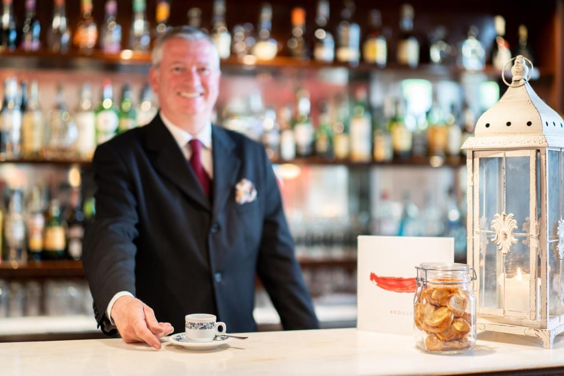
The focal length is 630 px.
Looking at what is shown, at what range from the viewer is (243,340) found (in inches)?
54.7

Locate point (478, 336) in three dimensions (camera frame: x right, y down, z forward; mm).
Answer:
(444, 336, 1427)

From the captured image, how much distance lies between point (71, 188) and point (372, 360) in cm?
233

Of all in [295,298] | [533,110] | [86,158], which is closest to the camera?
[533,110]

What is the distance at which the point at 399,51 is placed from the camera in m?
3.41

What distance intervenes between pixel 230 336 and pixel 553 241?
72cm

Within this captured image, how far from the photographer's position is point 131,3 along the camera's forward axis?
322 cm

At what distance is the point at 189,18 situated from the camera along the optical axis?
3250 millimetres

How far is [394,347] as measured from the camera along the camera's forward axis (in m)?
1.33

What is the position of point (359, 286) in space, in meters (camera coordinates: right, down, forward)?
(0.19, 0.24, 1.53)

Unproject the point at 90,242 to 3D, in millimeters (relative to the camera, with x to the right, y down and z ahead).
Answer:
(-514, 146, 1702)

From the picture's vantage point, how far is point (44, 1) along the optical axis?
10.3 feet

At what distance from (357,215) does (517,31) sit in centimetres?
141

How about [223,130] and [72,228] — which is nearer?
[223,130]

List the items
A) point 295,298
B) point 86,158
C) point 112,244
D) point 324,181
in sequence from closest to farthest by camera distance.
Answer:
point 112,244
point 295,298
point 86,158
point 324,181

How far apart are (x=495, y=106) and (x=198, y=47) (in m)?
1.03

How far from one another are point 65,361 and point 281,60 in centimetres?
220

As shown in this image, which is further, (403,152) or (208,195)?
(403,152)

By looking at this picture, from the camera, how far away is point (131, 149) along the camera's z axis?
6.44 feet

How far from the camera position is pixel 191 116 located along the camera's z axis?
2.04 metres

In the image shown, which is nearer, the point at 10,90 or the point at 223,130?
the point at 223,130

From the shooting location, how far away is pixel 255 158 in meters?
2.17

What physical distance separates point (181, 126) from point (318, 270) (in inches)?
60.9
